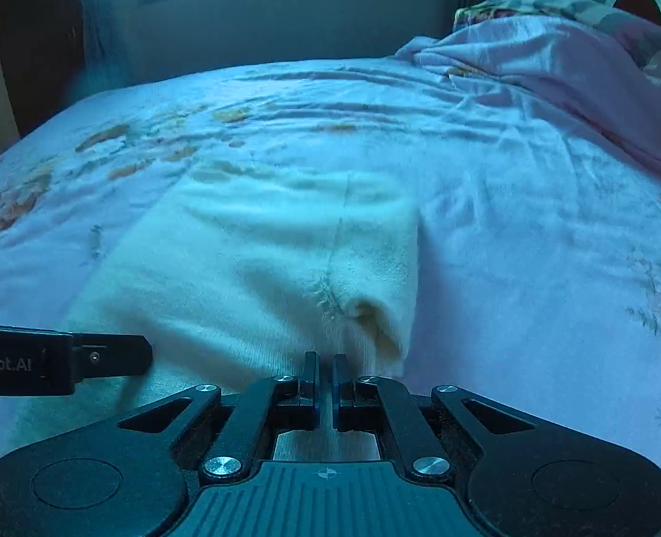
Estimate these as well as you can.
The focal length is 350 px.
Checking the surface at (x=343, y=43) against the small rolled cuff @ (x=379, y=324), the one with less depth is the small rolled cuff @ (x=379, y=324).
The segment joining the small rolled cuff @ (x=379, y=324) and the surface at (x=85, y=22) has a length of 218.4 cm.
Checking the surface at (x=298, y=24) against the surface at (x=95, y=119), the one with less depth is the surface at (x=95, y=119).
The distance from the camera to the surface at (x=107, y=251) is 26.1 cm.
